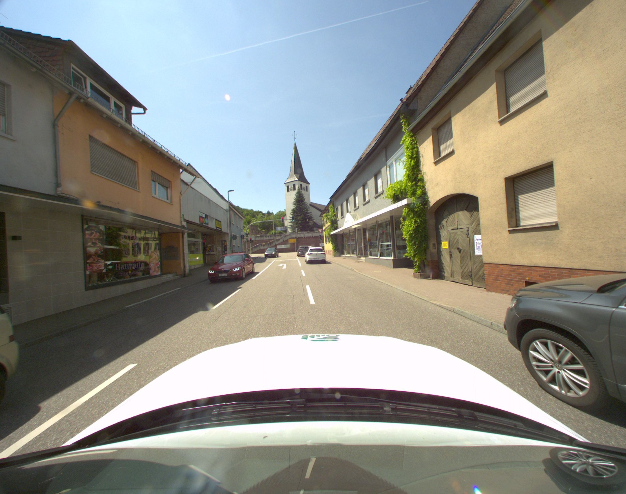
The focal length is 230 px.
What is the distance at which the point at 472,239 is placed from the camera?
7361 mm

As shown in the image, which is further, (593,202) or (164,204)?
(164,204)

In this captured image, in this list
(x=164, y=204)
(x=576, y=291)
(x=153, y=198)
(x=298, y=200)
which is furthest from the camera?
(x=298, y=200)

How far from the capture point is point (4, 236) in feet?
18.7

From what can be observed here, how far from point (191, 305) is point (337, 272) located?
7.81m

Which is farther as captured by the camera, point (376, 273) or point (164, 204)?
point (164, 204)

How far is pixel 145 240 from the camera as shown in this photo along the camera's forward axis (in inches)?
513

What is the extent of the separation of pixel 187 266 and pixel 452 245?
583 inches

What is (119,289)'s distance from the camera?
8989mm

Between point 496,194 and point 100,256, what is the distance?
492 inches

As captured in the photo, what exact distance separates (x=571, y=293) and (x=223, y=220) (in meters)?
26.0

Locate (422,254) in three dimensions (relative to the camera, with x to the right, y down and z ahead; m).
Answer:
(4.31, 0.35, 9.59)

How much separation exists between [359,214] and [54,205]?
1599 centimetres

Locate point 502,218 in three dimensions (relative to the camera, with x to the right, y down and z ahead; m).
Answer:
(4.67, -0.67, 5.91)

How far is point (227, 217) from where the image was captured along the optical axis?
2642 centimetres

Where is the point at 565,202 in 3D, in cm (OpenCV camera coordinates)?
(478, -82, 450)

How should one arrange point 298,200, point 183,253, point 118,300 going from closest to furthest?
point 118,300 < point 183,253 < point 298,200

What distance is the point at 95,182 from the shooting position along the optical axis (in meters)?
8.26

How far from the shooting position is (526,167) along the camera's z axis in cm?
522

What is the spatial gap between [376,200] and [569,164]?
10.4 m

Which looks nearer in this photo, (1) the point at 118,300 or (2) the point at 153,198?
(1) the point at 118,300

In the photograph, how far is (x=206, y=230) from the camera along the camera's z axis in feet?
70.2

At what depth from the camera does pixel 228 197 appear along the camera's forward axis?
26695mm
